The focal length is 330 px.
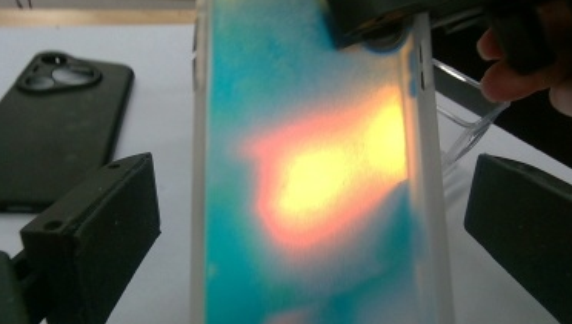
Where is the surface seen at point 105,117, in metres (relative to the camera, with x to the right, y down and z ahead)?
(-0.129, -0.032, 0.233)

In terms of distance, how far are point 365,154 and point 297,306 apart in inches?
1.80

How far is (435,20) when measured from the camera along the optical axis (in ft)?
0.338

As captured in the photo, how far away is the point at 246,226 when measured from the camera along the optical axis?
0.259 ft

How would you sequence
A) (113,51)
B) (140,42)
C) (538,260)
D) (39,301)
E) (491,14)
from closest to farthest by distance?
(39,301) → (538,260) → (491,14) → (113,51) → (140,42)

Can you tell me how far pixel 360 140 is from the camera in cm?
8.7

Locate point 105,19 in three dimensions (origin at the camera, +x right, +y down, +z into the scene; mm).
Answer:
(-236, -186, 426)

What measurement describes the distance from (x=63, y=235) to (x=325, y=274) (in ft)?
0.194

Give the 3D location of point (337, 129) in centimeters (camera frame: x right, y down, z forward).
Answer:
(1.3, -0.8, 8.7)

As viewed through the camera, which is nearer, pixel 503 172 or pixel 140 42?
pixel 503 172

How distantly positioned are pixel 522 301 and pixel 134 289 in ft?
0.775

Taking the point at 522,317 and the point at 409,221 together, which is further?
the point at 522,317

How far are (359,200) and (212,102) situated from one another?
4.9 centimetres

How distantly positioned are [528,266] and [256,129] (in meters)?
0.082

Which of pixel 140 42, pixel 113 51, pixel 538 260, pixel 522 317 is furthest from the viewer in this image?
pixel 140 42

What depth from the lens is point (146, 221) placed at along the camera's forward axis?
0.328 ft

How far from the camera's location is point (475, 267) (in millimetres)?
231

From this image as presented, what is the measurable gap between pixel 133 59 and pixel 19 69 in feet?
0.304

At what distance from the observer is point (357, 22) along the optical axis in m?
0.083

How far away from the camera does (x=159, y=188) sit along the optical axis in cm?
21.1

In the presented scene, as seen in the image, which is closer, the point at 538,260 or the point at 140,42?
the point at 538,260

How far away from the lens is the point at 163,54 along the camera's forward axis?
34.5 centimetres

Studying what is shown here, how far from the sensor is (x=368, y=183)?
8.5cm
